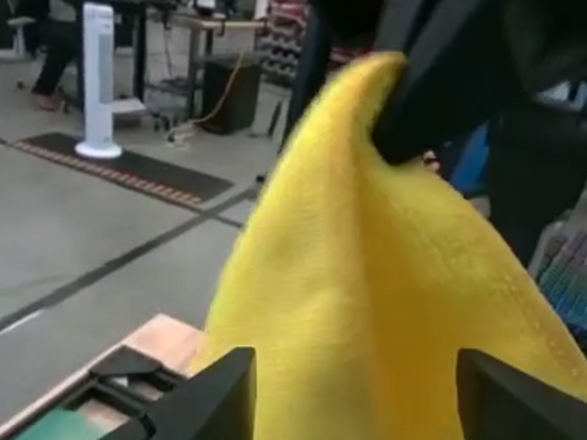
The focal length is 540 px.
Q: how far left or right do the fingers have to go to be in line with the hanging towel at pixel column 352, row 305
[centimetres] Return JSON. Count left as positive.
A: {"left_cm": 0.1}
Q: In the camera on the hand, the hanging towel at pixel column 352, row 305 is how much up or down from the gripper center line, in centimetres? Return JSON. Use signs: + is down.
A: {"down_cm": -1.2}
